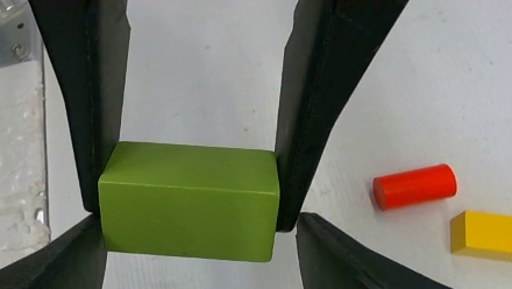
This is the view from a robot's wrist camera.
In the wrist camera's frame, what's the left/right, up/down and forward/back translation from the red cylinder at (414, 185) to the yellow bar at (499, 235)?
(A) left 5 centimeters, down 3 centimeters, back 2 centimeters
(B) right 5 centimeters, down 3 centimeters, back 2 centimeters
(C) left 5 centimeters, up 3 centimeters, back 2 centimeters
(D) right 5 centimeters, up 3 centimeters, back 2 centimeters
B
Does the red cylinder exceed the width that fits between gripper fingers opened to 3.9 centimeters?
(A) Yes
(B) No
B
